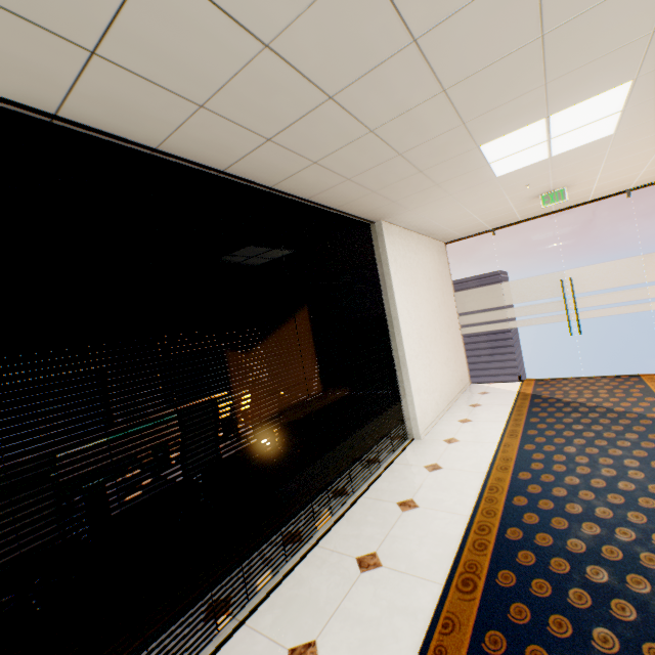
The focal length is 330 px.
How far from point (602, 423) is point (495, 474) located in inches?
70.2

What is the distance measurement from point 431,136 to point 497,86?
0.53 metres

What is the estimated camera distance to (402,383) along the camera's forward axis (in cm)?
449

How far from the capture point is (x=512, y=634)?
168cm

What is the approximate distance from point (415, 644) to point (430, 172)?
3.50 meters

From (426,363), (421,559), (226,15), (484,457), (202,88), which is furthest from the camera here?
(426,363)

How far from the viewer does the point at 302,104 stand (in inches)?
73.8

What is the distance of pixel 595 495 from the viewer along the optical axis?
2.62 metres

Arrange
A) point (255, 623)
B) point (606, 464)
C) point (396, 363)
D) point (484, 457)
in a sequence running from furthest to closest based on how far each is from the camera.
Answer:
1. point (396, 363)
2. point (484, 457)
3. point (606, 464)
4. point (255, 623)

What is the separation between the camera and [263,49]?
1.47 m

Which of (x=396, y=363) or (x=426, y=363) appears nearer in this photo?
(x=396, y=363)

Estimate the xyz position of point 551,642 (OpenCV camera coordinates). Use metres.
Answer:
(1.10, 1.54, 1.61)

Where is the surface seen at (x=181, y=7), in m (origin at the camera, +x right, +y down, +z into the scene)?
(-0.55, -1.20, 1.23)

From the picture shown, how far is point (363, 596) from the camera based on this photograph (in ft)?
6.84

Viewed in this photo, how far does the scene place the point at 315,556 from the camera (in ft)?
8.30

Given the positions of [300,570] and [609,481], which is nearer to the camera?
[300,570]

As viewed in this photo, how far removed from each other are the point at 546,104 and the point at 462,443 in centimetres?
348

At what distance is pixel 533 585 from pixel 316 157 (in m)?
3.14

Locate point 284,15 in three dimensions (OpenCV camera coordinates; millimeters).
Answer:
(-177, -1266, 1330)

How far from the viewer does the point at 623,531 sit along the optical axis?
221 cm

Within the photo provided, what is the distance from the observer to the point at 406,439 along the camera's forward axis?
14.7ft

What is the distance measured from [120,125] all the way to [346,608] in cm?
310
